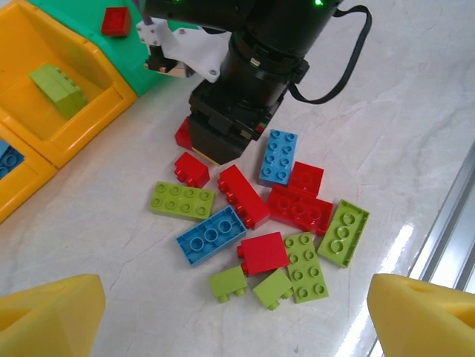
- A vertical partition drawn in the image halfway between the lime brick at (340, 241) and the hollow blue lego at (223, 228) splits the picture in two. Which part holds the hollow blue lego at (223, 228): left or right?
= left
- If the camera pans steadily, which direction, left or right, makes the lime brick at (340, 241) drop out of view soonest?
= left
